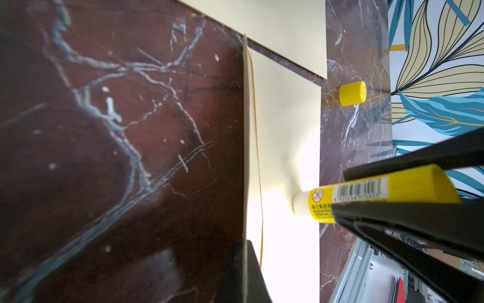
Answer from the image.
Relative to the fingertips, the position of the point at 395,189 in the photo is higher.
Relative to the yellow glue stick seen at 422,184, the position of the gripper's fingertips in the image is lower.
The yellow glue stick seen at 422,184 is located 9 cm from the end effector's fingertips.
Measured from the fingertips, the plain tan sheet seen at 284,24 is 16 cm away.
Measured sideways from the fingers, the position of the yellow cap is 14 cm to the right.
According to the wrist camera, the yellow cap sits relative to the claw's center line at 5 cm up.
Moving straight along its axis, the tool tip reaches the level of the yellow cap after 16 cm.
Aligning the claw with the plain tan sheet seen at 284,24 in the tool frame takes 4 cm to the right and 11 cm up.
